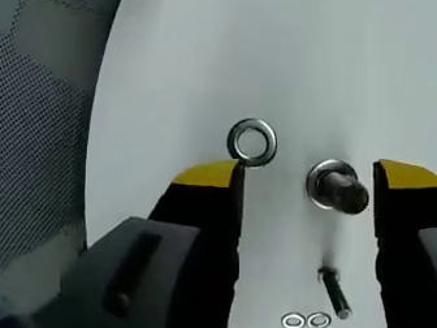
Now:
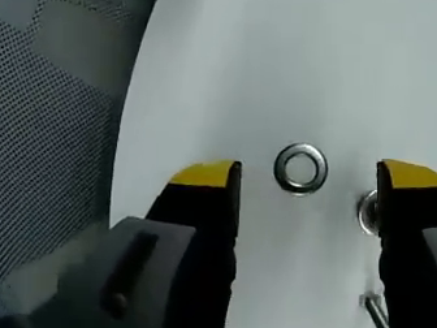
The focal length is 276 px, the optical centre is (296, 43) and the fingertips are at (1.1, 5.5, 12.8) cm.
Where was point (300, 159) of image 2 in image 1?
[251, 134]
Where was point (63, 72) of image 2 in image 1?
[39, 67]
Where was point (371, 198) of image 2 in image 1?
[319, 171]
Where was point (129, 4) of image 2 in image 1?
out of view
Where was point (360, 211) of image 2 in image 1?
[309, 184]
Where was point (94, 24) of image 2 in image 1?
[71, 20]
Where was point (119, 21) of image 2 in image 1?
[91, 15]
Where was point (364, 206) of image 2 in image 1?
[313, 178]
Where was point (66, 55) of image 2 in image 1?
[44, 50]
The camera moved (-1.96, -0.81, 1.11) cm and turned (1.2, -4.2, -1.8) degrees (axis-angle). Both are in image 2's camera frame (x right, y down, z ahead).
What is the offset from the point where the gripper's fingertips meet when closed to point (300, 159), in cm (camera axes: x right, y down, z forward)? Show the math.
Same point in image 1: (251, 134)
Lens distortion: too large to triangulate
Depth by eye ≈ 17.4 cm
Right of the camera ≈ 0.3 cm
Down from the camera ≈ 7.8 cm
From the fingertips = (right, down, depth) − fingertips = (0.3, 7.8, 17.4) − (1.1, 5.5, 12.8) = (-0.8, 2.3, 4.6) cm
Between the fingers? no
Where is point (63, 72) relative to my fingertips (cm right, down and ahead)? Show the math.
Same point in image 1: (39, 67)
Lens distortion: too large to triangulate
Depth by eye ≈ 15.9 cm
Right of the camera ≈ -18.6 cm
Down from the camera ≈ 2.3 cm
From the fingertips = (right, down, depth) − fingertips = (-18.6, 2.3, 15.9) − (1.1, 5.5, 12.8) = (-19.7, -3.2, 3.1) cm
Between the fingers? no
